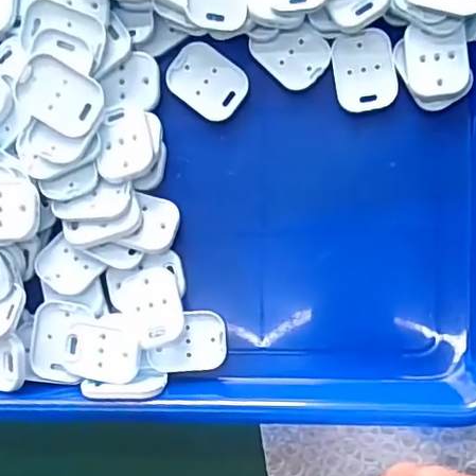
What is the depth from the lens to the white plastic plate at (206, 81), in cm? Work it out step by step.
Edge pixels: (175, 57), (239, 106)
Physical span parallel to the image plane ≈ 4.1 cm
Span in pixels = √((239 − 175)² + (106 − 57)²) = 81 px
Focal length ≈ 620 px
Depth = focal length × physical span / span in pixels = 620 × 4.1 / 81 = 31.4 cm
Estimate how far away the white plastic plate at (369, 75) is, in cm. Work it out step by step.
Edge pixels: (365, 30), (364, 112)
Physical span parallel to the image plane ≈ 4.1 cm
Span in pixels = √((365 − 364)² + (112 − 30)²) = 82 px
Depth = focal length × physical span / span in pixels = 620 × 4.1 / 82 = 31.0 cm
